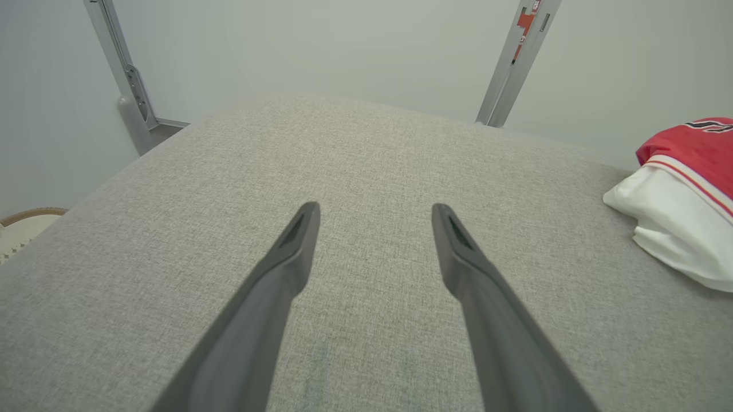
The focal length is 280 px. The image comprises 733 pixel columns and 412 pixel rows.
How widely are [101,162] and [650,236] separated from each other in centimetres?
90.4

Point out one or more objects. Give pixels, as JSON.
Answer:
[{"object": "garment", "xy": [686, 200]}]

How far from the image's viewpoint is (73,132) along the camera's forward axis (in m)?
0.517

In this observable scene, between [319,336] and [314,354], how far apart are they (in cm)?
1.0

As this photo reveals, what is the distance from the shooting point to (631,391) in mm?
155

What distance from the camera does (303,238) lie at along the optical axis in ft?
0.284

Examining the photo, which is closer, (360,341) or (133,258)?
(360,341)

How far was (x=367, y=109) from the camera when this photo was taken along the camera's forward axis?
40.9 centimetres

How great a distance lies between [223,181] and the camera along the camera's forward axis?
0.256m

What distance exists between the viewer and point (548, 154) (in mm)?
358

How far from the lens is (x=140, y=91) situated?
829 millimetres

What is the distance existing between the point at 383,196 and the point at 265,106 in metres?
0.240

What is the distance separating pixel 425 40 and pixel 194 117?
2.378 ft

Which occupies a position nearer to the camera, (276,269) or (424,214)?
(276,269)

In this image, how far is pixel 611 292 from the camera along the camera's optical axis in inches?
7.91

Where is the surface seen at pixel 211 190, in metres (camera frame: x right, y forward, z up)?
(-0.138, 0.247, 0.005)

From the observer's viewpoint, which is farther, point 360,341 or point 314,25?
point 314,25

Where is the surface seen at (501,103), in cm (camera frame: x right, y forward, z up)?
(34.1, 69.9, 23.5)
